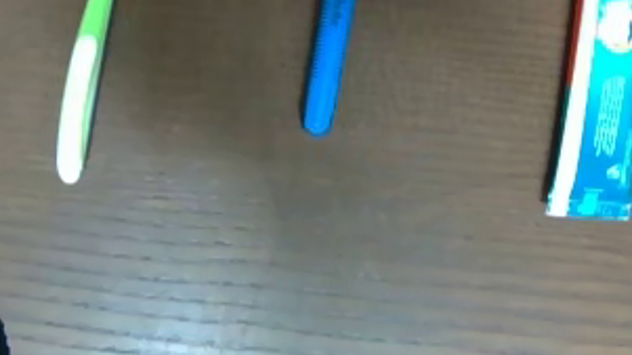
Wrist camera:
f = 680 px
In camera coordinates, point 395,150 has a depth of ten inches.
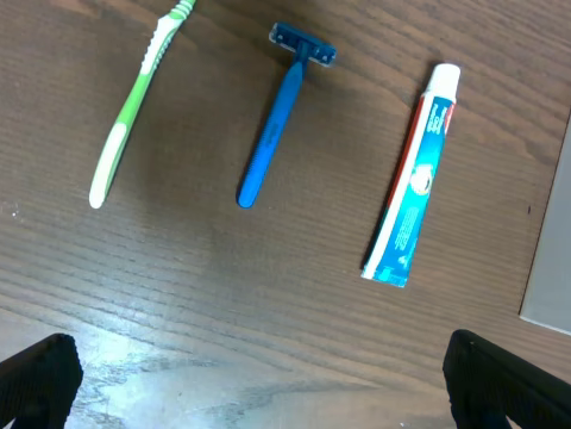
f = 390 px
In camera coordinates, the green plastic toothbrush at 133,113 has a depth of eight inches.
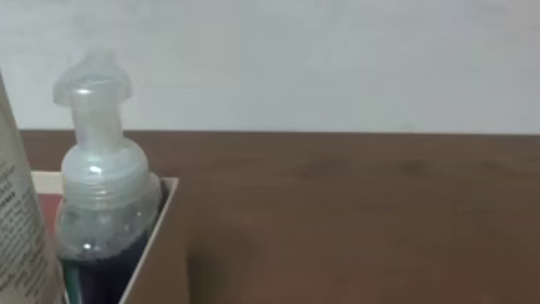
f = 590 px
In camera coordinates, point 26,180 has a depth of eight inches.
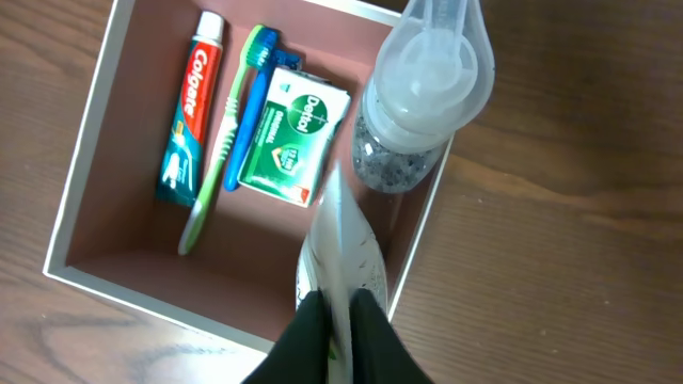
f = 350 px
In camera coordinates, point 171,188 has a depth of ten inches.
